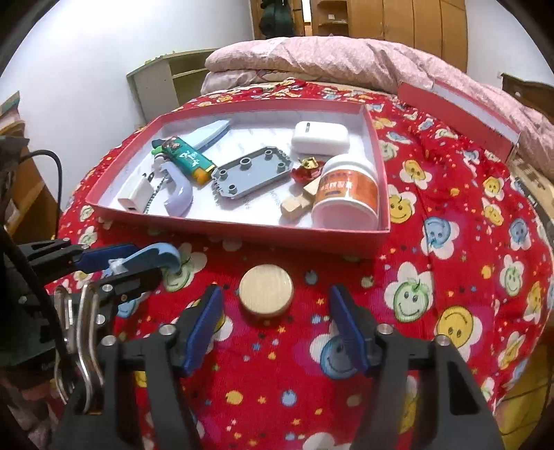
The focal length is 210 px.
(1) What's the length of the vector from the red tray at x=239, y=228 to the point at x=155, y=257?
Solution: 64mm
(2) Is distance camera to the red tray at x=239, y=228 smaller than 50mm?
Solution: no
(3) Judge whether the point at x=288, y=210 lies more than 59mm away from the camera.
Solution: yes
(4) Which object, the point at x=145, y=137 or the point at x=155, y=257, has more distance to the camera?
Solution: the point at x=145, y=137
